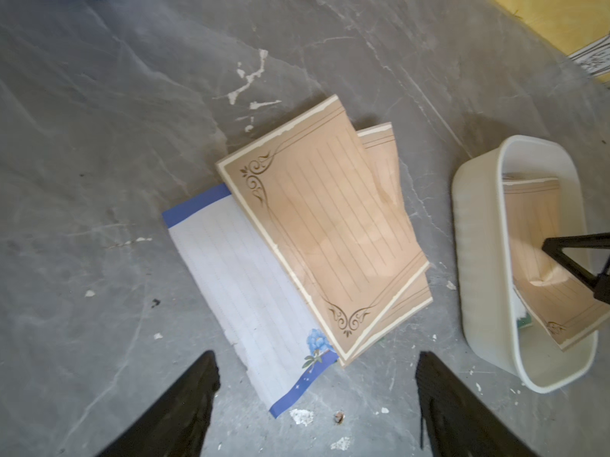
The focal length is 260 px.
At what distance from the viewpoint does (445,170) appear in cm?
30.3

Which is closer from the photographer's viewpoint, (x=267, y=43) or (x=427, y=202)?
(x=267, y=43)

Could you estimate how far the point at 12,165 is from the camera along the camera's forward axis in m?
0.160

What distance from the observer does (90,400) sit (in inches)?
6.58

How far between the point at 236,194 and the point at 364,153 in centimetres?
12.7

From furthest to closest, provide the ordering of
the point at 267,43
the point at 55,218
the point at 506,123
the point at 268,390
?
the point at 506,123 → the point at 267,43 → the point at 268,390 → the point at 55,218

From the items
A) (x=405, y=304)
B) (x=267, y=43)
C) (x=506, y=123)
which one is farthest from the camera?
(x=506, y=123)

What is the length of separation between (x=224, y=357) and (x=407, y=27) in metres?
0.381

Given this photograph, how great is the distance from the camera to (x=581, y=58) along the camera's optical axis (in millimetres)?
487

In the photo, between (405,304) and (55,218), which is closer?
(55,218)

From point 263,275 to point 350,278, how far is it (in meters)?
0.079

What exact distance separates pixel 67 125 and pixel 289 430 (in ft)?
0.866

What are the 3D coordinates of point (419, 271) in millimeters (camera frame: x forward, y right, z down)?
(255, 116, 41)

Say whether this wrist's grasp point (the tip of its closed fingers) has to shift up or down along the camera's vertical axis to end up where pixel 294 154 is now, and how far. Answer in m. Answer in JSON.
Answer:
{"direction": "up", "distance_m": 0.108}

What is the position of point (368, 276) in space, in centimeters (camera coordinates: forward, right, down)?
(24.1, 6.1, 4.2)

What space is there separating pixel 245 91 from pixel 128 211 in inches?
5.02

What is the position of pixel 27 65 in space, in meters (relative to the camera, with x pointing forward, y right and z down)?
(0.165, -0.175, -0.097)

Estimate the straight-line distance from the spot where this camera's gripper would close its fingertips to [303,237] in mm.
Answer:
128

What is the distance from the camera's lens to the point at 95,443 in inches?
6.57

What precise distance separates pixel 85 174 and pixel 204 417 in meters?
0.167

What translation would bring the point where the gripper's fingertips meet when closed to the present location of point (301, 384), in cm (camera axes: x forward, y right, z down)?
(11.6, -0.6, 7.2)

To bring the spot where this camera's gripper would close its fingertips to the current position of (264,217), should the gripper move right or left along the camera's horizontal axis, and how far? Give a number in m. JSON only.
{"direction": "left", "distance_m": 0.035}

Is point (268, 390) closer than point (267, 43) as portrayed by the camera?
Yes

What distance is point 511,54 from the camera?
37.8 cm

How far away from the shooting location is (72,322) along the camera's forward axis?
0.166 meters

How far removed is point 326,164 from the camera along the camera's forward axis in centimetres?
23.2

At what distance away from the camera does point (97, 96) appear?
6.99 inches
